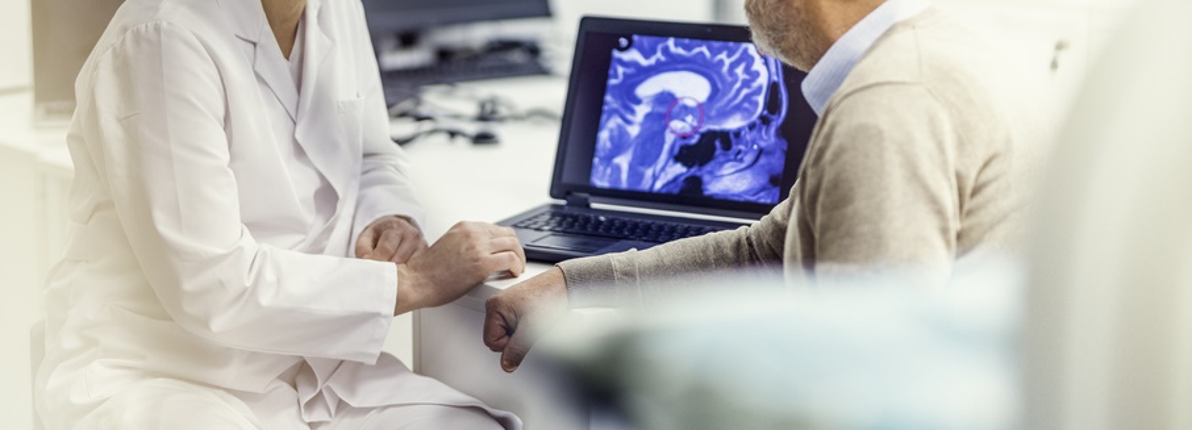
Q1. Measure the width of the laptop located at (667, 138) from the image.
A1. ~1.2 feet

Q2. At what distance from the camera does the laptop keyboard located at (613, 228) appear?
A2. ~9.2 feet

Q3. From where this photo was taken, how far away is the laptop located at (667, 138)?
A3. ~9.2 feet

